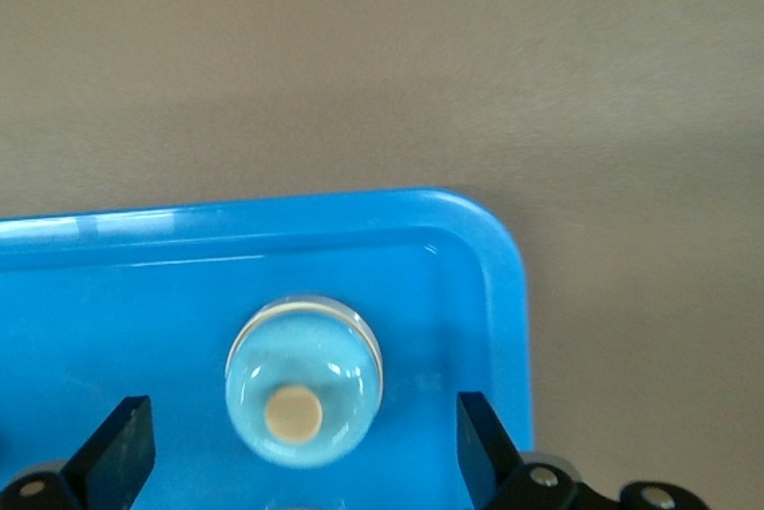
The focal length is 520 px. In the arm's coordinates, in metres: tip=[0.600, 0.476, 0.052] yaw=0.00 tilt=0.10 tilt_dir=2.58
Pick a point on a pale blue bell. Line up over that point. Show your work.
Pale blue bell: pixel (304, 379)
Where the gripper would land: (309, 389)
Gap right in the picture: about -0.002 m
Gap up in the picture: about 0.003 m
Picture right, in the arm's axes = (cos(yaw), sin(yaw)) = (cos(0.00), sin(0.00)) = (1.000, 0.000)
Picture up, in the arm's axes = (-sin(yaw), cos(yaw)) = (0.000, 1.000)
Move = gap right * picture right + gap up * picture up = -0.002 * (1.000, 0.000) + 0.003 * (0.000, 1.000) = (-0.002, 0.003) m
New position = tip + move = (0.600, 0.476) + (-0.002, 0.003) = (0.598, 0.479) m
Length of the move = sqrt((-0.002)^2 + 0.003^2) = 0.004 m
Lined up to begin with (within 0.02 m)? 0.004 < 0.02, so yes
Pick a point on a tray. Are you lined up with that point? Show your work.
Tray: pixel (495, 279)
Where the gripper would land: (309, 389)
Gap right in the picture: about 0.064 m
Gap up in the picture: about 0.036 m
Picture right, in the arm's axes = (cos(yaw), sin(yaw)) = (cos(0.00), sin(0.00)) = (1.000, 0.000)
Picture up, in the arm's axes = (-sin(yaw), cos(yaw)) = (0.000, 1.000)
Move = gap right * picture right + gap up * picture up = 0.064 * (1.000, 0.000) + 0.036 * (0.000, 1.000) = (0.064, 0.036) m
New position = tip + move = (0.600, 0.476) + (0.064, 0.036) = (0.664, 0.512) m
Length of the move = sqrt(0.064^2 + 0.036^2) = 0.073 m
Lined up (within 0.02 m)? 0.073 >= 0.02, so no
